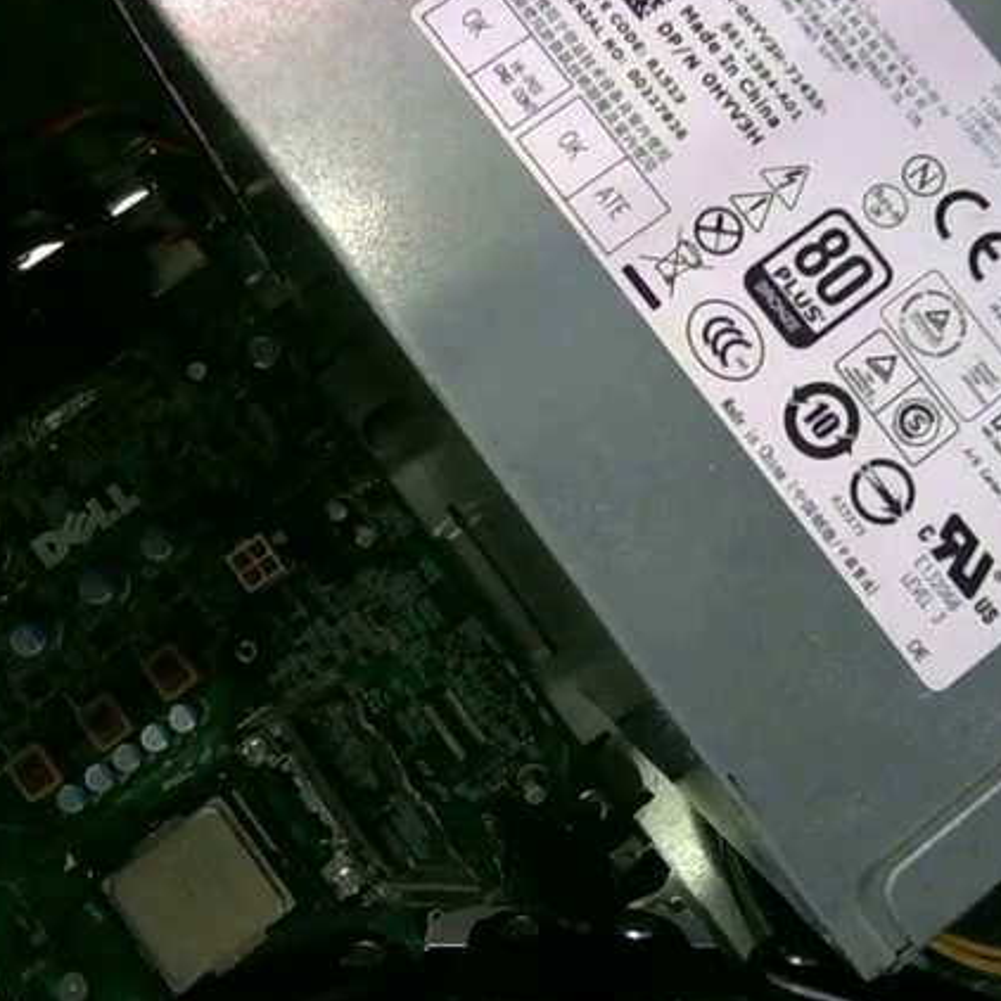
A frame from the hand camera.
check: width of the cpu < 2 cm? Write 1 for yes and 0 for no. 0
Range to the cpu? 20.7 cm.
